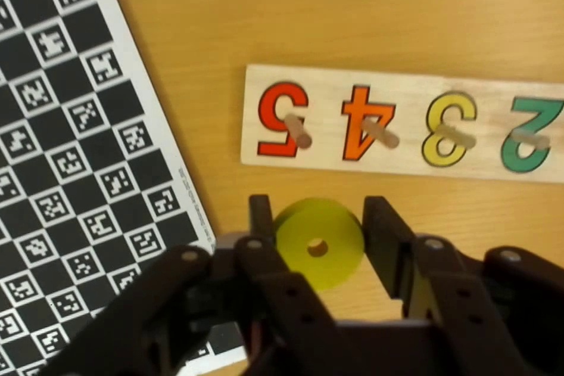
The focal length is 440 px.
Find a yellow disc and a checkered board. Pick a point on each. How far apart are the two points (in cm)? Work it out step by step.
Yellow disc: pixel (321, 242), depth ≈ 17.0 cm
Checkered board: pixel (27, 199), depth ≈ 24.6 cm
Offset in the image plane ≈ 15.2 cm
Depth offset = 24.6 - 17.0 = 7.6 cm
Straight-line distance = sqrt(offset in the image plane^2 + depth offset^2) = sqrt(15.2^2 + 7.6^2) = 17.0 cm
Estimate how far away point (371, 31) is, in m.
0.23
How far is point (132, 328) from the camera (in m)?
0.09
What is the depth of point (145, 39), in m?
0.23
